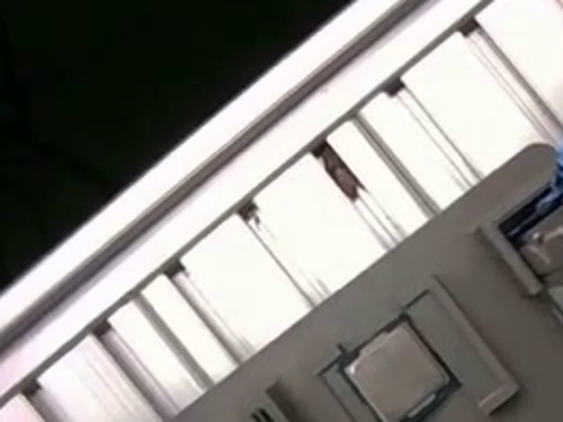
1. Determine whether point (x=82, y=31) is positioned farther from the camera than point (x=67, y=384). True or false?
true
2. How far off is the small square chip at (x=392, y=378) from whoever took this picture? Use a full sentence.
From where the picture was taken, the small square chip at (x=392, y=378) is about 13.0 inches away.
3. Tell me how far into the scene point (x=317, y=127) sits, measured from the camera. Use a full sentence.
The distance from the camera to point (x=317, y=127) is 14.3 inches.
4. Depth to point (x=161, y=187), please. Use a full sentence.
The camera sees point (x=161, y=187) at a depth of 14.7 inches.
